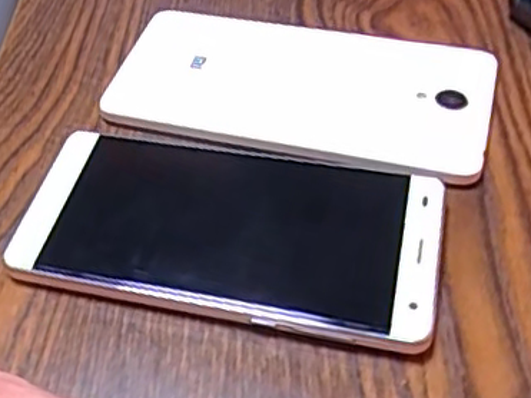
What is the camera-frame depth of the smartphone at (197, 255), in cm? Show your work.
Edge pixels: (25, 211), (438, 269)
Actual size across the view: about 14.6 cm
Size in the image = sqrt((438 - 25)^2 + (269 - 211)^2) = 417 px
Focal length: about 800 px
Distance from the camera = focal length * actual size / size in the image = 800 * 14.6 / 417 = 28.0 cm
